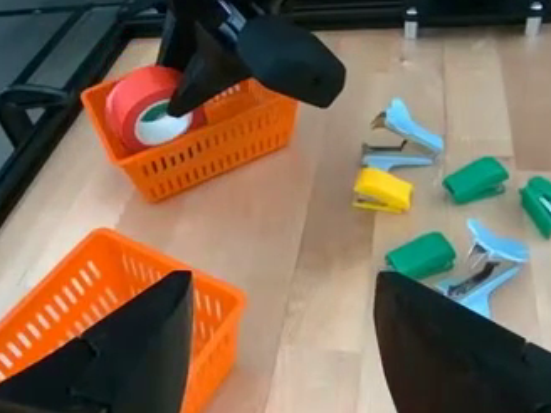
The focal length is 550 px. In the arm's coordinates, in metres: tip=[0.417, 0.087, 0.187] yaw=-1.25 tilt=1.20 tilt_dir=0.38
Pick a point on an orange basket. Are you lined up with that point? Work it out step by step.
Orange basket: pixel (113, 267)
Going straight down, the gripper lands: below the picture
Offset right in the picture ~ -0.111 m
Offset up in the picture ~ 0.156 m
Picture right, in the arm's axes = (cos(yaw), sin(yaw)) = (cos(-1.25), sin(-1.25)) = (0.315, -0.949)
Picture up, in the arm's axes = (-sin(yaw), cos(yaw)) = (0.949, 0.315)
Move = offset right * picture right + offset up * picture up = -0.111 * (0.315, -0.949) + 0.156 * (0.949, 0.315) = (0.113, 0.154) m
Goal = tip + move = (0.417, 0.087) + (0.113, 0.154) = (0.530, 0.241) m
Distance to move = sqrt(0.113**2 + 0.154**2) = 0.191 m
Lined up (within 0.02 m)? 0.191 >= 0.02, so no
